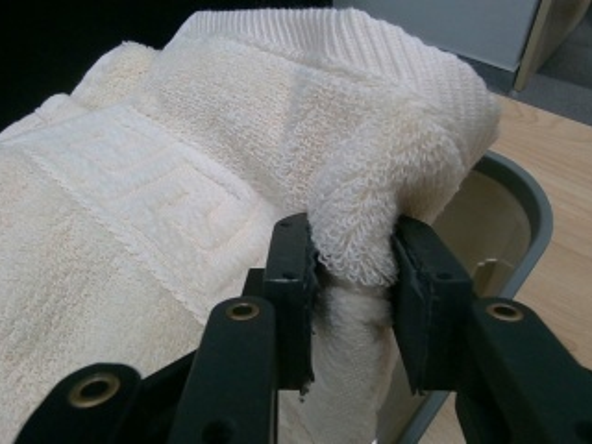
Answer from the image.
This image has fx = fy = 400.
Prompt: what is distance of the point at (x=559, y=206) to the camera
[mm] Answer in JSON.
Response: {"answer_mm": 261}

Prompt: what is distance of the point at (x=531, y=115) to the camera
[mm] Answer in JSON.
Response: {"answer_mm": 320}

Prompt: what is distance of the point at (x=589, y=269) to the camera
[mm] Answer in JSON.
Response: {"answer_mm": 230}

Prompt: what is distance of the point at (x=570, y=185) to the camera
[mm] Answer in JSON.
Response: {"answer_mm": 271}

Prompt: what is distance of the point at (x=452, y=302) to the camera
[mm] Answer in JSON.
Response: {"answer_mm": 71}

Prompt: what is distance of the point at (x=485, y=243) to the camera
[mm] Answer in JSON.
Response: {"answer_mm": 194}

